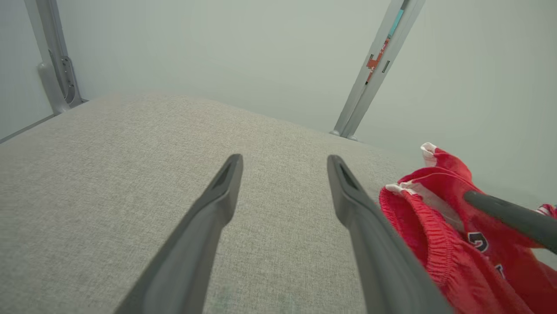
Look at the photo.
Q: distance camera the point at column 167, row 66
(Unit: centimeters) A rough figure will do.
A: approx. 70 centimeters
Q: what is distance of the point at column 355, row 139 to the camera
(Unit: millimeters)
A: approx. 752 millimeters
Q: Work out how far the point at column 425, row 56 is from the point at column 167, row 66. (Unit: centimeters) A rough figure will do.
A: approx. 80 centimeters
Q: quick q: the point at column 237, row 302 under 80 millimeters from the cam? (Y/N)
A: N
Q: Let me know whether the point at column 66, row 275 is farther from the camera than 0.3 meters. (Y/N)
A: N
